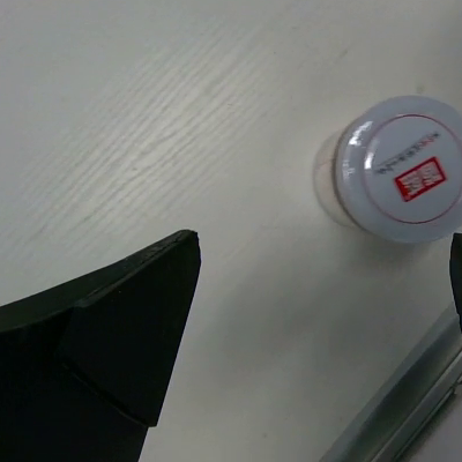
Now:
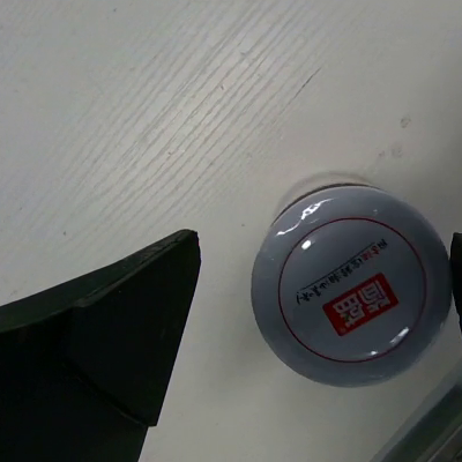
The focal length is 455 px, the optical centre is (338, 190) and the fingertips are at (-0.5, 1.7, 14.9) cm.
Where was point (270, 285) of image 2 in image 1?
[356, 173]
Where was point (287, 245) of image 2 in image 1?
[361, 146]
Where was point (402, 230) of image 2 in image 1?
[449, 125]
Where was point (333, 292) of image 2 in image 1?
[401, 169]
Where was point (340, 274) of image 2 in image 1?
[405, 155]
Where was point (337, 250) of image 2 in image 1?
[404, 137]
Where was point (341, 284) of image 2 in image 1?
[406, 163]
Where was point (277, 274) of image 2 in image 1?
[360, 165]
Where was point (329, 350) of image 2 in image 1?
[400, 213]
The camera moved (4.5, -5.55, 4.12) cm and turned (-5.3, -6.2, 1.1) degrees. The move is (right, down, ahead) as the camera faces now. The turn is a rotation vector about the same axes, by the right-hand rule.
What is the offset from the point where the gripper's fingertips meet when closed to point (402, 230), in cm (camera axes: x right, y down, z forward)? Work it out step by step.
In image 1: (449, 125)
Lens distortion: small
With the camera's turn undone = (449, 125) rotated by (5.3, 6.2, -1.1) degrees = (504, 76)
Parallax in y = 76 - 230 = -154 px
Pixels from centre = 76 - 190 = -114 px
Depth = (focal length * move down - pixels from centre * move ahead) / parallax = (455 * (-5.55) - (-114) * 4.12) / (-154) = (-2525.25 - (-469.68)) / (-154) = -2055.57 / (-154) = 13.3 cm
Right of the camera = (x - centre x) * depth / focal length = (402 - 338) * 13.3 / 455 = 1.9 cm
Down from the camera = (y - centre y) * depth / focal length = (230 - 190) * 13.3 / 455 = 1.2 cm
Offset = (right, down, depth) - fingertips = (1.9, 1.2, 13.3) - (-0.5, 1.7, 14.9) = (2.4, -0.5, -1.6) cm
Between the fingers? maybe
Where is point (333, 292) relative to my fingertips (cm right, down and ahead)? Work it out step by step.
In image 1: (401, 169)
Lens distortion: small
With the camera's turn undone = (401, 169) rotated by (5.3, 6.2, -1.1) degrees = (452, 124)
Parallax in y = 124 - 292 = -168 px
Pixels from centre = 124 - 190 = -66 px
Depth = (focal length * move down - pixels from centre * move ahead) / parallax = (455 * (-5.55) - (-66) * 4.12) / (-168) = (-2525.25 - (-271.92)) / (-168) = -2253.33 / (-168) = 13.4 cm
Right of the camera = (x - centre x) * depth / focal length = (333 - 338) * 13.4 / 455 = -0.1 cm
Down from the camera = (y - centre y) * depth / focal length = (292 - 190) * 13.4 / 455 = 3.0 cm
Offset = (right, down, depth) - fingertips = (-0.1, 3.0, 13.4) - (-0.5, 1.7, 14.9) = (0.4, 1.3, -1.5) cm
Between the fingers? yes
